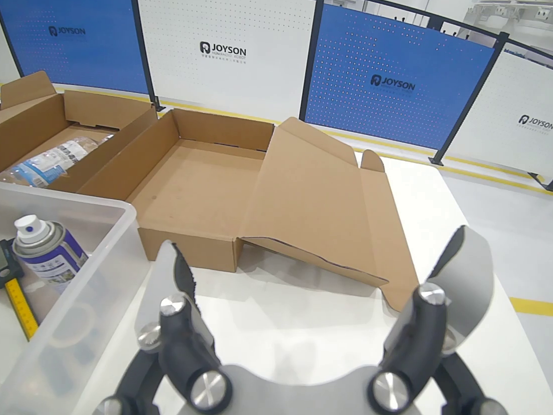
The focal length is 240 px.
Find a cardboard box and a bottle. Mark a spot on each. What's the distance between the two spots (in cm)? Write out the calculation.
Cardboard box: at (202, 184), depth ≈ 42.8 cm
Bottle: at (59, 160), depth ≈ 32.5 cm
Offset in the image plane ≈ 17.6 cm
Depth offset = 42.8 − 32.5 = 10.3 cm
Distance = √(offset in the image plane² + depth offset²) = √(17.6² + 10.3²) = 20.4 cm
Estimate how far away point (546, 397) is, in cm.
26.5
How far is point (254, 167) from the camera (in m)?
0.486
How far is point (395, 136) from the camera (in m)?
2.465
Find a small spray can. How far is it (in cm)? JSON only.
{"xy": [46, 246], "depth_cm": 19.4}
